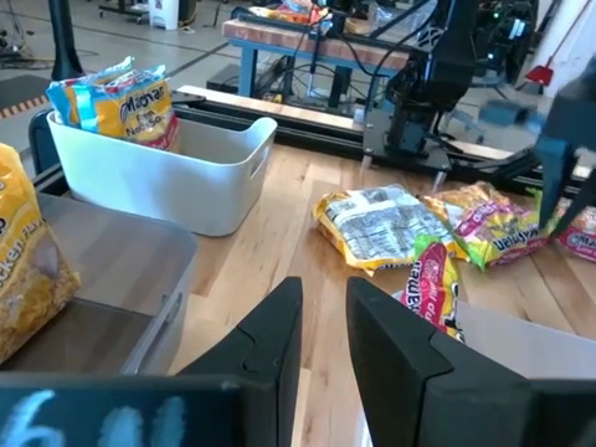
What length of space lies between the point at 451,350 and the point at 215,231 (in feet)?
1.084

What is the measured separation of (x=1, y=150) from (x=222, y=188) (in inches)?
6.26

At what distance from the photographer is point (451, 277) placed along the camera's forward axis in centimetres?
20.6

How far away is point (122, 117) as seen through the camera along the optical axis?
1.208 ft

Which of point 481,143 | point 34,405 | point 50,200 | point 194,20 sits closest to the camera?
point 34,405

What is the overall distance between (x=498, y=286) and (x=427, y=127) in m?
0.258

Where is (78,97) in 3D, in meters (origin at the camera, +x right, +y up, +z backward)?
(-0.191, 0.110, -0.345)

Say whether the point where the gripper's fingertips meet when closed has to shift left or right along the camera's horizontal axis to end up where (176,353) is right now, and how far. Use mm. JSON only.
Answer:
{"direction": "left", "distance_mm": 91}

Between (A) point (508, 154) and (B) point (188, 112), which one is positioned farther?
(A) point (508, 154)

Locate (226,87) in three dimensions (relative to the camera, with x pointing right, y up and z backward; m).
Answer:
(-0.360, 0.685, -2.023)

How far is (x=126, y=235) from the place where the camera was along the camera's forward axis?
36.2cm

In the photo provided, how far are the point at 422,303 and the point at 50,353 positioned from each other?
0.752 ft

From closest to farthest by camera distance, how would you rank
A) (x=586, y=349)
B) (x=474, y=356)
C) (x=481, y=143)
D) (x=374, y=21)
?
(x=474, y=356)
(x=586, y=349)
(x=374, y=21)
(x=481, y=143)

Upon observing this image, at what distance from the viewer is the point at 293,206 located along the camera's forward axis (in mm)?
456

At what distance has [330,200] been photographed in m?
0.407

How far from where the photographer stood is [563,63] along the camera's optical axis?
5.011m

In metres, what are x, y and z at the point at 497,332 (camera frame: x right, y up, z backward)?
(0.115, -0.063, -0.232)

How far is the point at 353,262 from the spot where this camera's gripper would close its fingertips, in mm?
252

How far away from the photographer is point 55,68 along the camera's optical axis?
122.16 inches

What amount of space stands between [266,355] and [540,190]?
62.1 centimetres

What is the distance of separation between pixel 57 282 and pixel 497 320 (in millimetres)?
278

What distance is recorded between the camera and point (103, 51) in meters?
3.823

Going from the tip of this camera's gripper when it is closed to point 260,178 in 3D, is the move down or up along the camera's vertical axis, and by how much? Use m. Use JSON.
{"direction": "up", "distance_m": 0.069}

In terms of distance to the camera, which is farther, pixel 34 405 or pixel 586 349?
pixel 586 349

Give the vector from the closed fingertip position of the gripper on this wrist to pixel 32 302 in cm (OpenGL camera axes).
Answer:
(-17.2, -2.9, -13.3)

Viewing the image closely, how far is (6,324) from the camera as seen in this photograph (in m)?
0.225

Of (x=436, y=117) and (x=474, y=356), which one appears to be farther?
(x=436, y=117)
